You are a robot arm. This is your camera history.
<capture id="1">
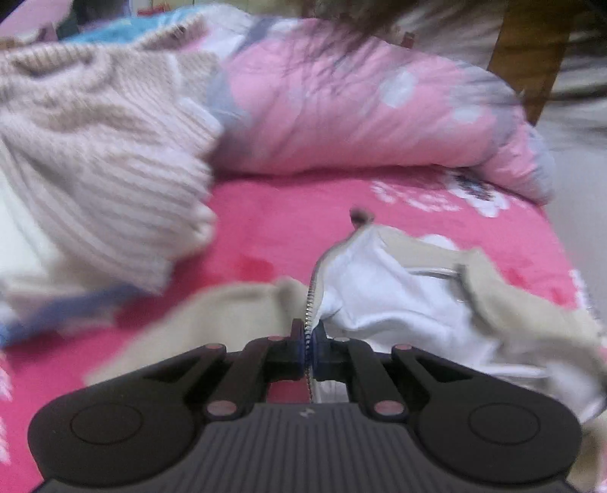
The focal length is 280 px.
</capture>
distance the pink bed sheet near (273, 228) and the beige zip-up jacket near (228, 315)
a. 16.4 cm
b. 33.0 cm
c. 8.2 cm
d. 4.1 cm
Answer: a. 16.4 cm
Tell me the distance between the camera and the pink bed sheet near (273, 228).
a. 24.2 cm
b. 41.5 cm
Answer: b. 41.5 cm
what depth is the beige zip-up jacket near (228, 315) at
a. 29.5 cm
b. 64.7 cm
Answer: a. 29.5 cm
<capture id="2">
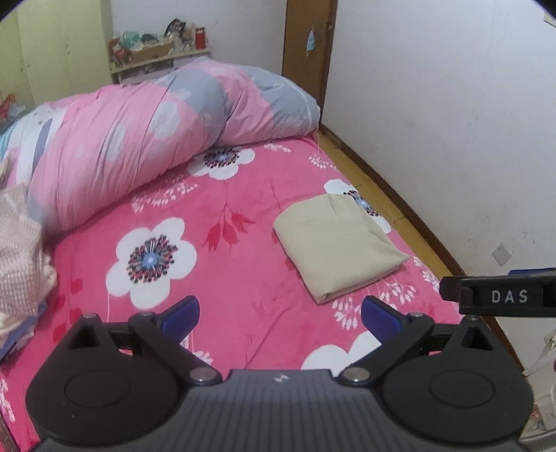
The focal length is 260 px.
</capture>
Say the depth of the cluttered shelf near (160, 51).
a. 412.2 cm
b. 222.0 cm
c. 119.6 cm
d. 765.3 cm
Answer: c. 119.6 cm
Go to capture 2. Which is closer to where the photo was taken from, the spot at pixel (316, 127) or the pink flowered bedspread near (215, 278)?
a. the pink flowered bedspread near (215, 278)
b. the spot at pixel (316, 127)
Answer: a. the pink flowered bedspread near (215, 278)
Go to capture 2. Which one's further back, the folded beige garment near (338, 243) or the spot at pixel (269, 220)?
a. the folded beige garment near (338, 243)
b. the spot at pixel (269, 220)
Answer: b. the spot at pixel (269, 220)
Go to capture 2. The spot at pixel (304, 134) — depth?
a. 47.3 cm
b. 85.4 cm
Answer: b. 85.4 cm
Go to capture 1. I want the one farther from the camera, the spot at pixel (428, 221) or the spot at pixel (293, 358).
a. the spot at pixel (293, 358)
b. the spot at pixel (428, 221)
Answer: b. the spot at pixel (428, 221)
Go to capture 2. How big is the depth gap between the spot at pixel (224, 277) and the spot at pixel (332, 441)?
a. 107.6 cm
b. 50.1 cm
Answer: b. 50.1 cm
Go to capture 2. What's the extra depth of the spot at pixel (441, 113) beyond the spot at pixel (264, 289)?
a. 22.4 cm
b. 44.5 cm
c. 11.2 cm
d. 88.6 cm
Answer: a. 22.4 cm
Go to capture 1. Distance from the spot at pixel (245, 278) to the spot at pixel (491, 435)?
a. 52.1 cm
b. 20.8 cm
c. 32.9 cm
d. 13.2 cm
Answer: c. 32.9 cm
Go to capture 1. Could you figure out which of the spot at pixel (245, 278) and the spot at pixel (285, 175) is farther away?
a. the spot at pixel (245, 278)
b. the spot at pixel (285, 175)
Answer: b. the spot at pixel (285, 175)
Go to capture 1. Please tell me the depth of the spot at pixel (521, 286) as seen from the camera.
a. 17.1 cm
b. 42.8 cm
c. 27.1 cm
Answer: b. 42.8 cm
